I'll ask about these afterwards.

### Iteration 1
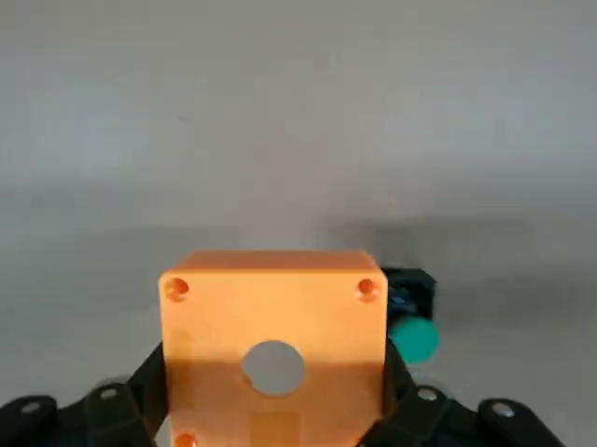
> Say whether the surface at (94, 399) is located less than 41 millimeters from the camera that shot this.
No.

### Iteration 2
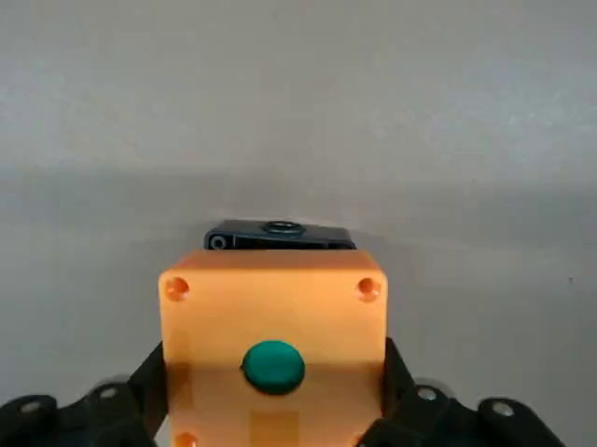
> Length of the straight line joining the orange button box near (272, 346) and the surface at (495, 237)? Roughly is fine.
About 139 millimeters.

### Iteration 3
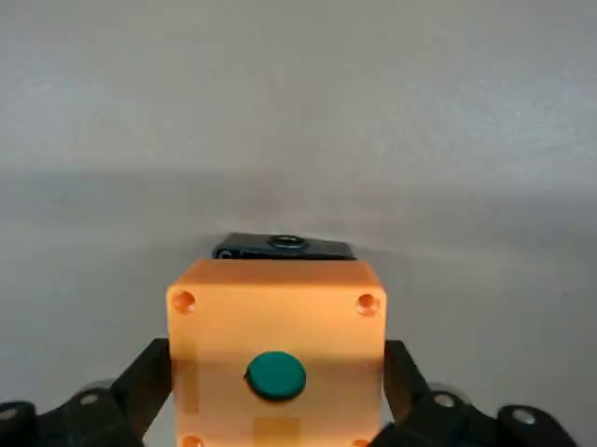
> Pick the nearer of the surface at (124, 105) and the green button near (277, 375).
The green button near (277, 375).
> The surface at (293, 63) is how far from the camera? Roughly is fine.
About 185 millimeters.
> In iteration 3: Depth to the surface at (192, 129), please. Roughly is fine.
About 192 millimeters.

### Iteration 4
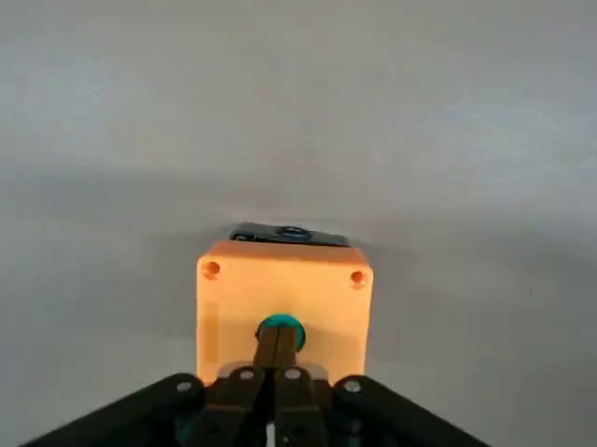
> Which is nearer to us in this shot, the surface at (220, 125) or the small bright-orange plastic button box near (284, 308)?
The small bright-orange plastic button box near (284, 308).
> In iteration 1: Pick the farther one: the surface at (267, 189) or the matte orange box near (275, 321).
The surface at (267, 189).

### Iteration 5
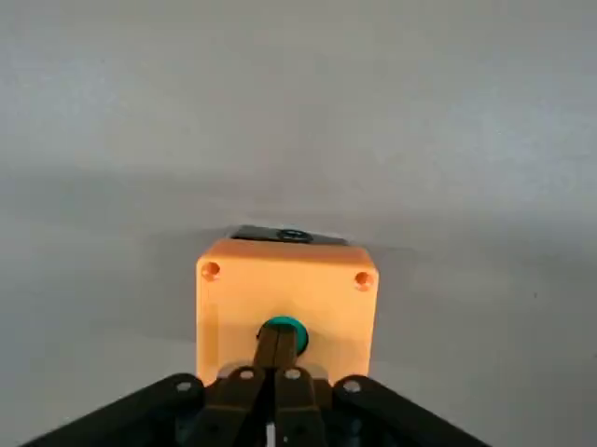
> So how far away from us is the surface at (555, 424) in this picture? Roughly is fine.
About 248 millimeters.
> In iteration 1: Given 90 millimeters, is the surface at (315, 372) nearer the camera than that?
No.
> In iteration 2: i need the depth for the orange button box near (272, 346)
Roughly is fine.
About 125 millimeters.
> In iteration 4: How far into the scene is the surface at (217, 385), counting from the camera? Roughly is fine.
About 108 millimeters.
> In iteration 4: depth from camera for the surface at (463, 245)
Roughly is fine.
About 234 millimeters.
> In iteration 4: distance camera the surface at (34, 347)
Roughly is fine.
About 250 millimeters.
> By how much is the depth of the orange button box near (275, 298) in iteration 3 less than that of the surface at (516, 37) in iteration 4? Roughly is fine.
86 millimeters.
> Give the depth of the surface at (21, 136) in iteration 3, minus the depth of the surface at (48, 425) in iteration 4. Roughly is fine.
-66 millimeters.
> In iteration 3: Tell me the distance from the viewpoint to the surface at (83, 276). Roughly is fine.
About 207 millimeters.
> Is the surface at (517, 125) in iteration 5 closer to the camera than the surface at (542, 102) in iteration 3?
No.
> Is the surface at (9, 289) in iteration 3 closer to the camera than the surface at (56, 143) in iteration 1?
Yes.
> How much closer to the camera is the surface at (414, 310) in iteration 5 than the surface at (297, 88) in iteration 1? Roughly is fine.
74 millimeters.
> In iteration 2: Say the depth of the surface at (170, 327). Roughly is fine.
About 123 millimeters.
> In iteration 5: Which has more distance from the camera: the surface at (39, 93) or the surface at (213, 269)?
The surface at (39, 93).
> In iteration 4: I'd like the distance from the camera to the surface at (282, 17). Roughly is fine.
About 212 millimeters.
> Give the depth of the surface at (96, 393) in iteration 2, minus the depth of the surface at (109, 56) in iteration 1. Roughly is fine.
-199 millimeters.
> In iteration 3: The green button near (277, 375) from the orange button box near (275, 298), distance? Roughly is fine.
About 29 millimeters.
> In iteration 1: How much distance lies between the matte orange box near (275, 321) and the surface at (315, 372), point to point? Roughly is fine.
About 22 millimeters.
